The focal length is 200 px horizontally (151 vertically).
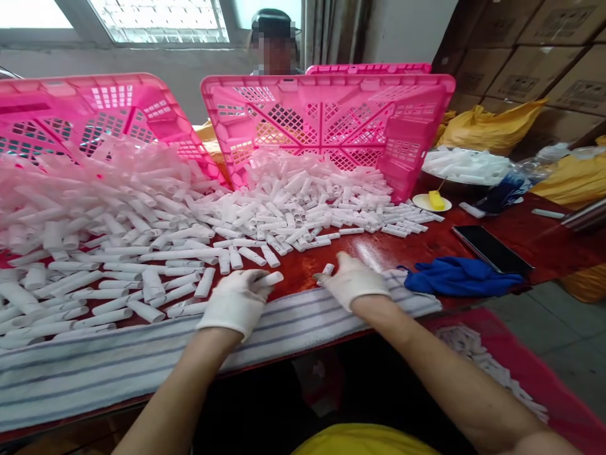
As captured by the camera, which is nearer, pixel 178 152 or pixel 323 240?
pixel 323 240

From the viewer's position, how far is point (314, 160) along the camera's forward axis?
2.040 ft

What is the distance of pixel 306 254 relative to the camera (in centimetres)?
44.4

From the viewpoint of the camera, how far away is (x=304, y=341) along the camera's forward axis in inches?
11.73

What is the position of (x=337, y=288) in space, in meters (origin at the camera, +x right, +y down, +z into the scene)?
(0.054, 0.128, 0.308)

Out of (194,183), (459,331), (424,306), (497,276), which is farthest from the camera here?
(459,331)

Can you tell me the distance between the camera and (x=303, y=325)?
31.8cm

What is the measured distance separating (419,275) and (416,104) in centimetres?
51.5

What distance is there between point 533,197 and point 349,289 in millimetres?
780

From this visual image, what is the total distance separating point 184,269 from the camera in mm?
405

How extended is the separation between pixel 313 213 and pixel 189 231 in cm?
29.5

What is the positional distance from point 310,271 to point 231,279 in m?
0.17

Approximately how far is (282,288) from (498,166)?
74.0 centimetres

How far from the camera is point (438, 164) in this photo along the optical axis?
0.57 m

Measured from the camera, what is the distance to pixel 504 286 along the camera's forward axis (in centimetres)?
35.9

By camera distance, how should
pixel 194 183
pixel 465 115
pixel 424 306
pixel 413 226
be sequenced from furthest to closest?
1. pixel 465 115
2. pixel 194 183
3. pixel 413 226
4. pixel 424 306

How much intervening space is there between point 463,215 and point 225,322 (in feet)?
2.12

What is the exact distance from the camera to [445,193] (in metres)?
0.59

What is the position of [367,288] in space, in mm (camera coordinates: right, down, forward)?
(94, 118, 285)

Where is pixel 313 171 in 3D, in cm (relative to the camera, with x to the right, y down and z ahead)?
(3.2, -21.7, 58.1)

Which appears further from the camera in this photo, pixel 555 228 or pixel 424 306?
pixel 555 228

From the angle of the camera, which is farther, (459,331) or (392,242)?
(459,331)

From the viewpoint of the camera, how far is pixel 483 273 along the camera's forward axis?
0.37m
